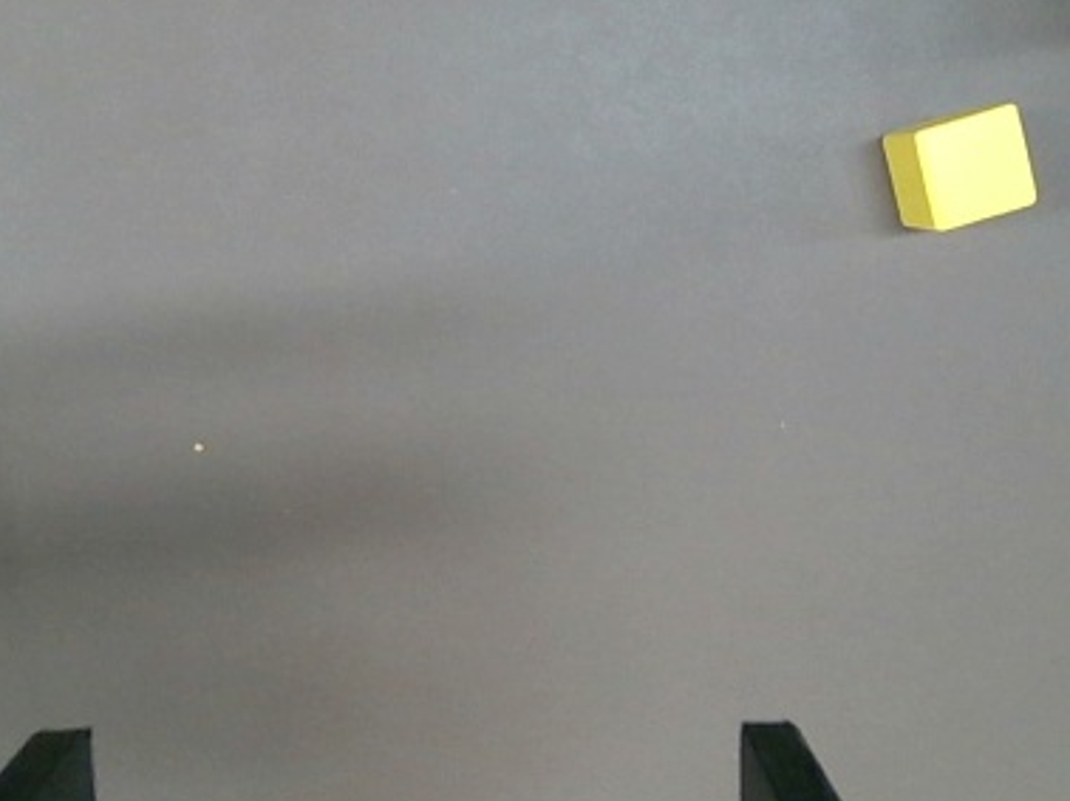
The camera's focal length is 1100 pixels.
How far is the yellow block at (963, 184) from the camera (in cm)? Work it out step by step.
Real size: about 5.0 cm
Opposite edges: (947, 120), (973, 221)
Size in the image = sqrt((973 - 947)^2 + (221 - 120)^2) = 104 px
Depth = focal length * real size / size in the image = 1100 * 5.0 / 104 = 52.9 cm
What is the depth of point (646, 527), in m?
0.591
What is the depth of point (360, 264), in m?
0.574
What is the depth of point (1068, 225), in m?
0.563
